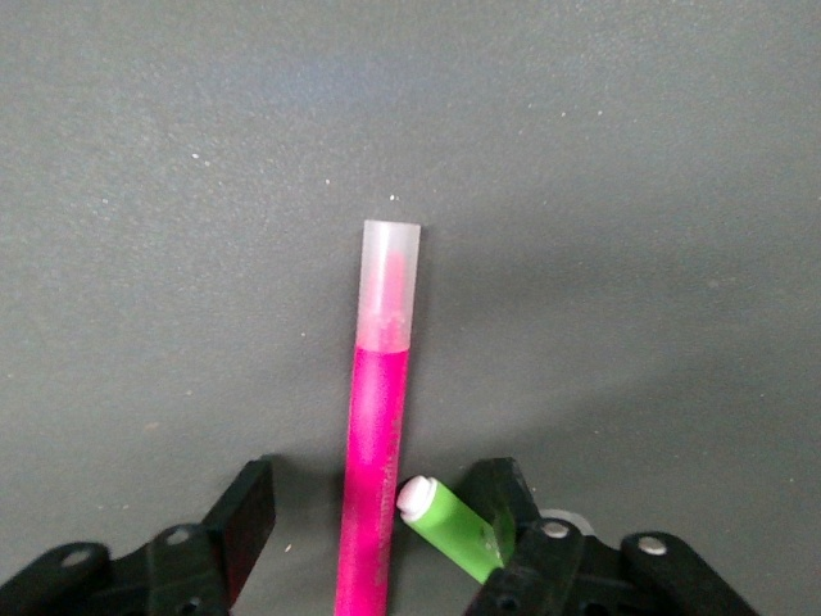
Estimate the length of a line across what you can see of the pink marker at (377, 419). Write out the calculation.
True size ≈ 1.6 cm
Edges: (349, 417), (402, 422)
Apparent size = √((402 - 349)² + (422 - 417)²) = 53 px
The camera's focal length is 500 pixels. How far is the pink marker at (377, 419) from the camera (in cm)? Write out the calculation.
Distance from the camera = focal length · true size / apparent size = 500 · 1.6 / 53 = 15.1 cm
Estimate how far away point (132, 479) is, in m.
0.155
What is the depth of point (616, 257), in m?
0.147
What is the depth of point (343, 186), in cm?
14.1
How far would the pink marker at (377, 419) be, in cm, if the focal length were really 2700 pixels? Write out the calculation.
Distance from the camera = focal length · true size / apparent size = 2700 · 1.6 / 53 = 81.5 cm
